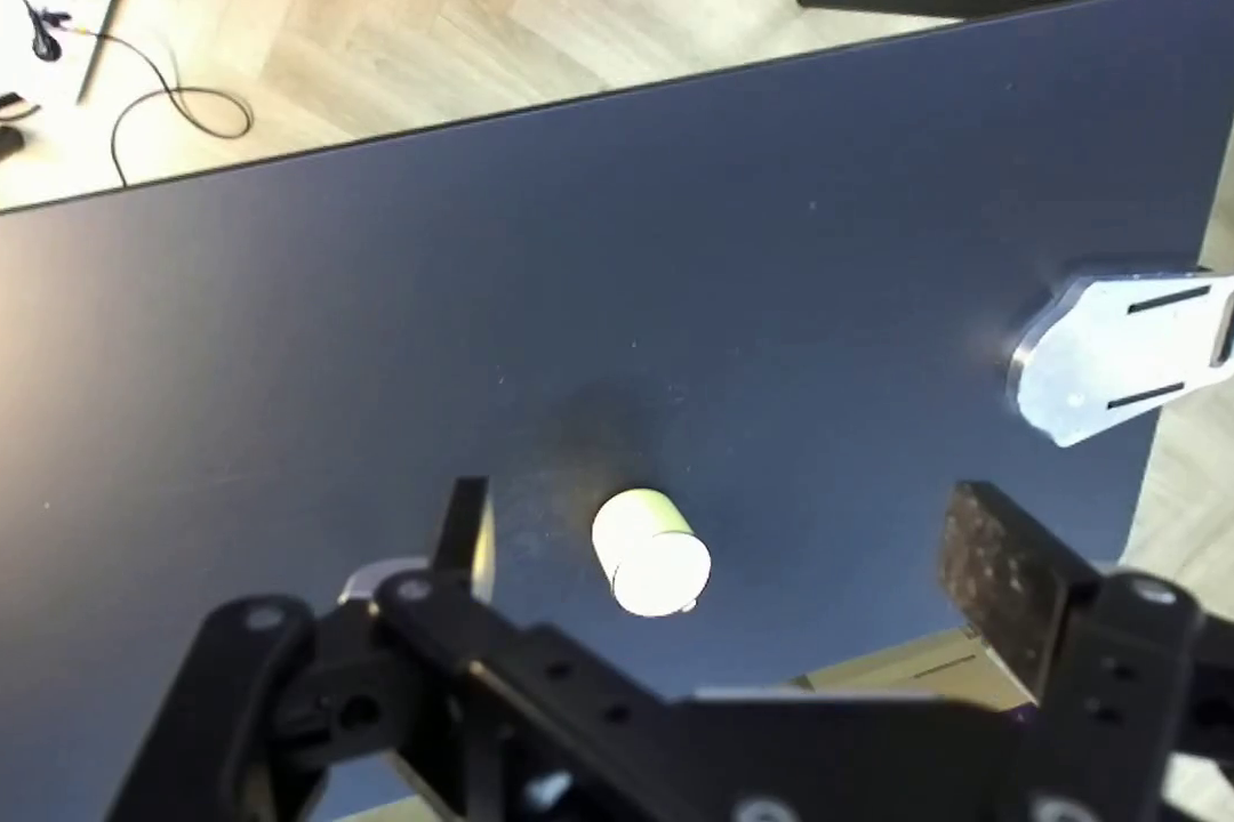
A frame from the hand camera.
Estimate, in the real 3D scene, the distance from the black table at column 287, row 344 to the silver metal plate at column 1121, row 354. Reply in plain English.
Roughly 0.825 meters in a straight line.
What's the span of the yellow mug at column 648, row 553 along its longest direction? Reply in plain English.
Maybe 0.122 meters.
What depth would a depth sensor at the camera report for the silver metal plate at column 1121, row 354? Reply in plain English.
Close to 0.873 meters.
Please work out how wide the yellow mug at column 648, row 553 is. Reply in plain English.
0.085 meters, roughly.
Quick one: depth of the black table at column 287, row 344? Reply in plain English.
About 0.658 meters from the camera.
